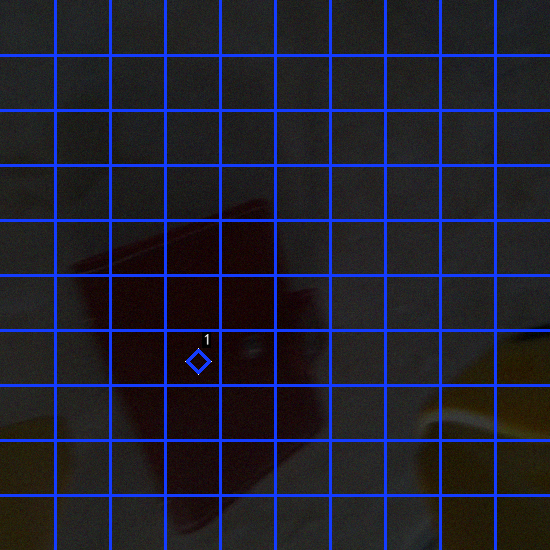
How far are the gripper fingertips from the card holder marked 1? 6.6 centimeters.
